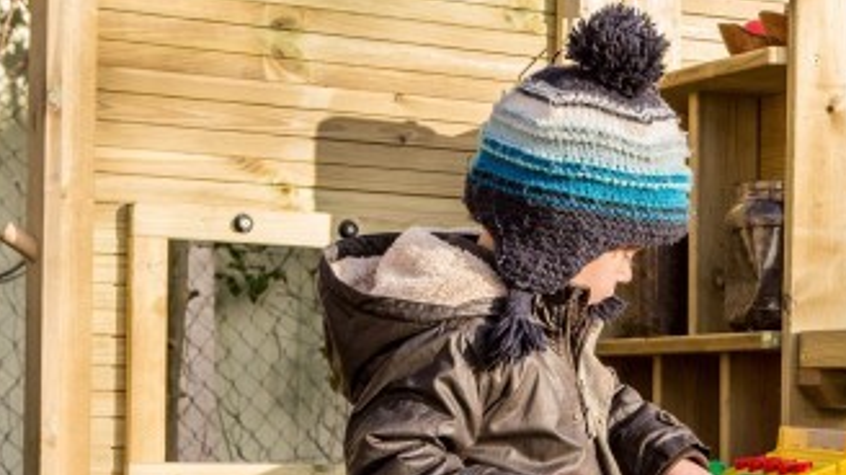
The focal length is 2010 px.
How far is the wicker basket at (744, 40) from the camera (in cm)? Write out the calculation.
Opposite edges: (720, 37), (769, 37)
Real span ~ 11.2 cm
Apparent span = 769 - 720 = 49 px
Distance = focal length * real span / apparent span = 2010 * 11.2 / 49 = 459.4 cm
